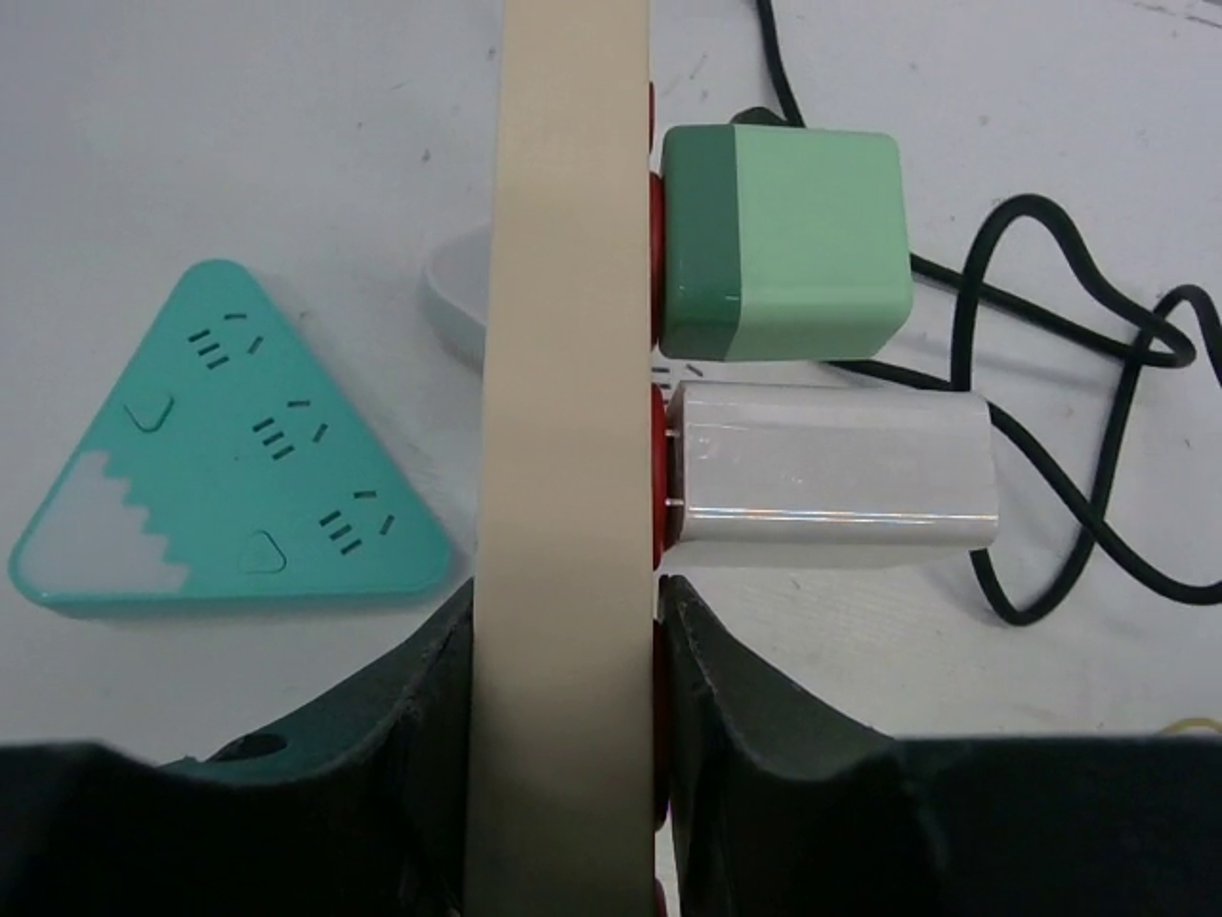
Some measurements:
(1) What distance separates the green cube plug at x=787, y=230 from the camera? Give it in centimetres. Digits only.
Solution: 13.2
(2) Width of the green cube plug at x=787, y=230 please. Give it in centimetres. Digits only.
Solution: 4.3
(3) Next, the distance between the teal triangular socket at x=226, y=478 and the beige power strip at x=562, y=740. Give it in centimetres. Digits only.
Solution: 19.3
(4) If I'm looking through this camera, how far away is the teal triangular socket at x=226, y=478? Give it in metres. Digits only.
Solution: 0.251
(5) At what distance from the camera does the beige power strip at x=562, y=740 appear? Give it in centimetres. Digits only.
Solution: 11.0
